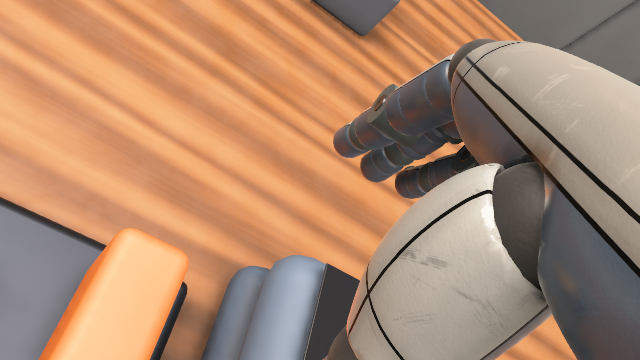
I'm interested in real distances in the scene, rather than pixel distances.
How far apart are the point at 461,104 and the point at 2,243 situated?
357 mm

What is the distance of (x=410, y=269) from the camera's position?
0.086 meters

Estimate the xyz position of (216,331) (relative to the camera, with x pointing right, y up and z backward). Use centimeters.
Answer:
(-8.5, -12.4, -41.0)

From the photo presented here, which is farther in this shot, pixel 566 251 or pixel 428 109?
pixel 428 109

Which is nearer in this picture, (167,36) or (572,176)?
(572,176)

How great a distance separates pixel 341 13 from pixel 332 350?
2.169 ft

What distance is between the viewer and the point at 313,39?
0.678 metres

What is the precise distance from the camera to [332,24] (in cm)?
71.5

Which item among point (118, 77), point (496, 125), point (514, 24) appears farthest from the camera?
point (514, 24)

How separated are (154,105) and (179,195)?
0.098 m

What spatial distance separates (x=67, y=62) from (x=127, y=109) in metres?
0.067

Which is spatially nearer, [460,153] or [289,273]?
[460,153]

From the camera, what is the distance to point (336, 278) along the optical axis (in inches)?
15.39

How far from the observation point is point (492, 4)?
5.922 ft

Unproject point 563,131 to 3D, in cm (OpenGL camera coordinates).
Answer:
(3.8, 0.8, -7.8)

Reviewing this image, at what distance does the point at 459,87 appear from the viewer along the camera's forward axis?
112mm

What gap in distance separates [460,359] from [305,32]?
0.633 m

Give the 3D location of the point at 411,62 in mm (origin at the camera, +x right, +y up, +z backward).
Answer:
(144, 185, -789)

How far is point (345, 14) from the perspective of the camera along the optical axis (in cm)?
70.8

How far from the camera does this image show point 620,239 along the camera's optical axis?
0.061m

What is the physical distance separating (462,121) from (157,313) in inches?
9.55

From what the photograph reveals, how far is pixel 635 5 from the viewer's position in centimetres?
169.7

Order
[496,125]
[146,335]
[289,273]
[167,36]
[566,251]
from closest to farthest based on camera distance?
[566,251]
[496,125]
[146,335]
[289,273]
[167,36]
